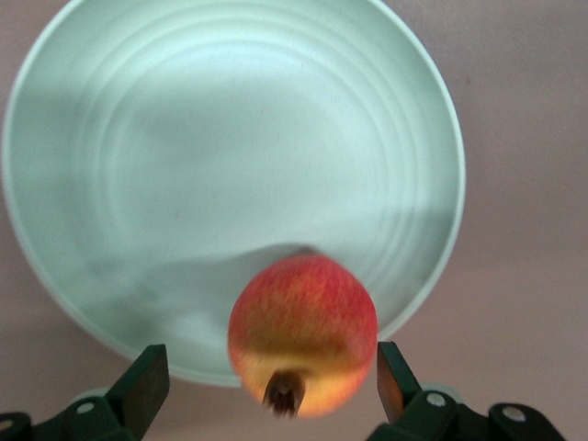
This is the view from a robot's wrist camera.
In the image from the wrist camera, what shift lines the gripper up on the fruit (m)? Leave out the unit. Use signs: + is right and down. Answer: (0.014, -0.013)
